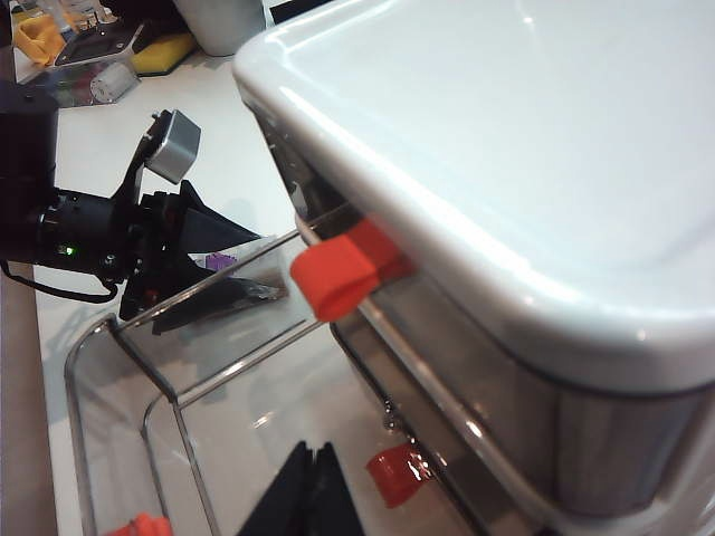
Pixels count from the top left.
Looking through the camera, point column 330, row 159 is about 94 mm away.
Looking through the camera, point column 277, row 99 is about 110 mm away.
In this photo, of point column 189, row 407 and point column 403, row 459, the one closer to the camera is point column 403, row 459.
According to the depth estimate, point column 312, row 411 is 343 mm from the camera.
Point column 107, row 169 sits 664 mm from the camera.
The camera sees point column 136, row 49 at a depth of 895 mm.
